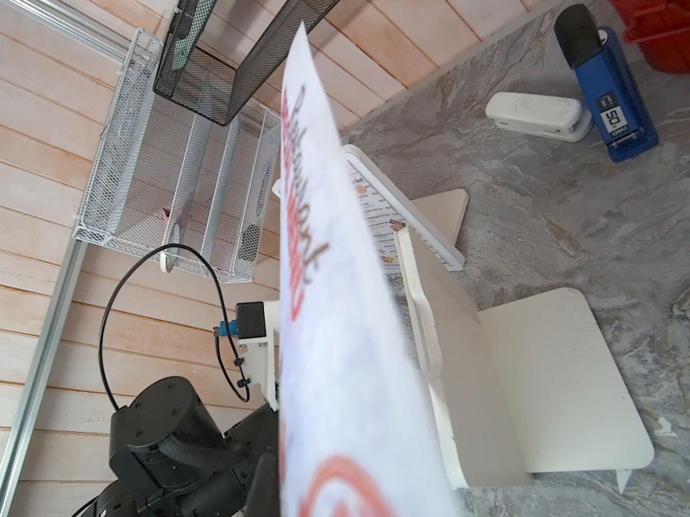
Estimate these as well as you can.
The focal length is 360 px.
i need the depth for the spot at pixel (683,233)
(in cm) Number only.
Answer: 35.2
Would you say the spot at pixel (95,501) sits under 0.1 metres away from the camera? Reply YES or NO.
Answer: NO
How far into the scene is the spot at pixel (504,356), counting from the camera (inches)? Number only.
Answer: 16.3
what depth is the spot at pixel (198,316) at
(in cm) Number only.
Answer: 69.3
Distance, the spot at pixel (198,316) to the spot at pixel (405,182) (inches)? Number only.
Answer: 18.3
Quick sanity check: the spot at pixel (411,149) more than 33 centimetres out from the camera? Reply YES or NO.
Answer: YES
